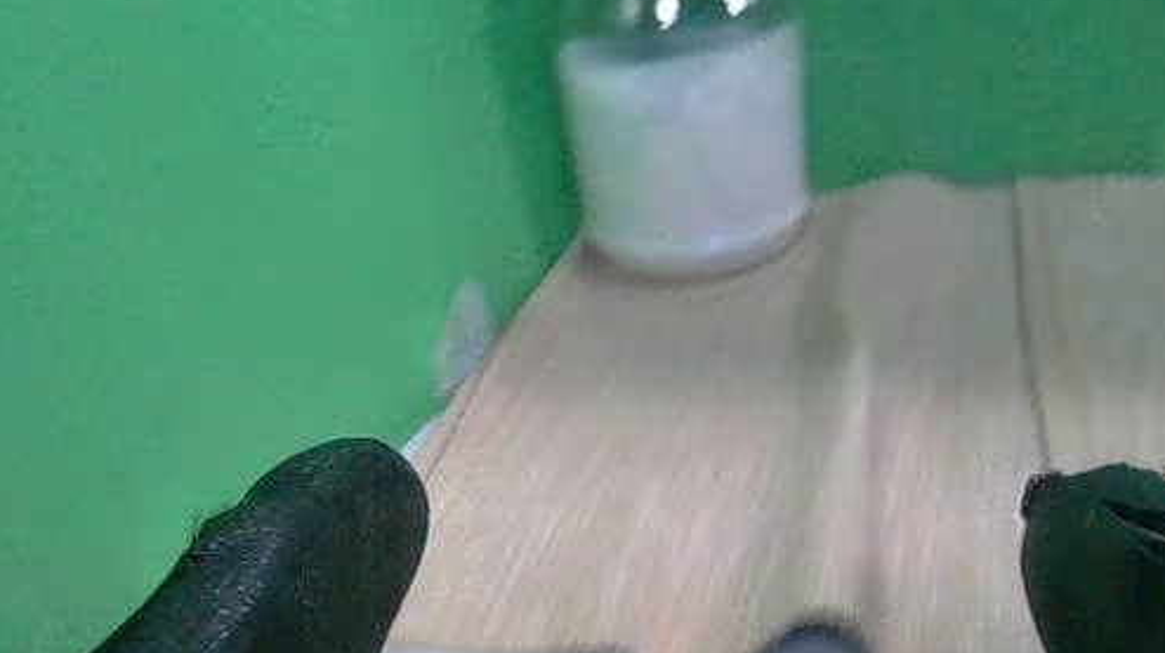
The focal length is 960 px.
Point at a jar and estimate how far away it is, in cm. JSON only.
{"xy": [678, 60], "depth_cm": 39.1}
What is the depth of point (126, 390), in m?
0.246
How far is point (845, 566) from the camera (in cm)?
28.0
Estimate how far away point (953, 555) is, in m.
0.279
